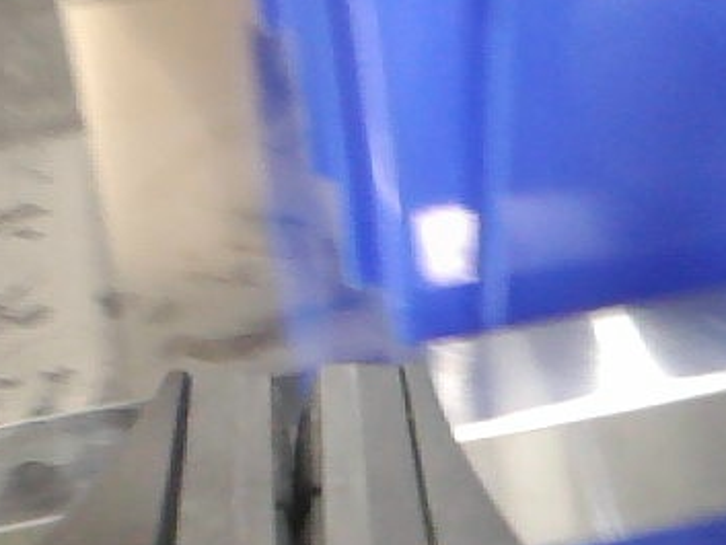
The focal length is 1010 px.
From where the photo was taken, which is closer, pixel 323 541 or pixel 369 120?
pixel 323 541

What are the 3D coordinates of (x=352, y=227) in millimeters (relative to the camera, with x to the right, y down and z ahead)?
(-3, -14, 315)

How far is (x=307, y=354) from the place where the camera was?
33.1 cm

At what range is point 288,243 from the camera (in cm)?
38.0

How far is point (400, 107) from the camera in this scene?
271 millimetres

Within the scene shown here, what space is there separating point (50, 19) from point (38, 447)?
35.2cm

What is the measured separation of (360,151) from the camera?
0.298 m

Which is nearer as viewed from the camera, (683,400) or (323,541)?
(323,541)

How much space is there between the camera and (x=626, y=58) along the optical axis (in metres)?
0.271

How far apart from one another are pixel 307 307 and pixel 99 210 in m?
0.111

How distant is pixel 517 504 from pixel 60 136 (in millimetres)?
275

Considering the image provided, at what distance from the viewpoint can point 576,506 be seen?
1.008 ft

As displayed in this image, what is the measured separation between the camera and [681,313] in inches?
12.45

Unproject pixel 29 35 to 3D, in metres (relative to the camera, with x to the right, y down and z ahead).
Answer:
(-0.187, -0.132, 0.550)

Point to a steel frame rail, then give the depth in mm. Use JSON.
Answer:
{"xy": [687, 387], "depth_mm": 293}

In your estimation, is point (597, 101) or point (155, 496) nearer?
point (155, 496)

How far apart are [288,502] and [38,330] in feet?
0.894

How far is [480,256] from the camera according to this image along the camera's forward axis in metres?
0.301
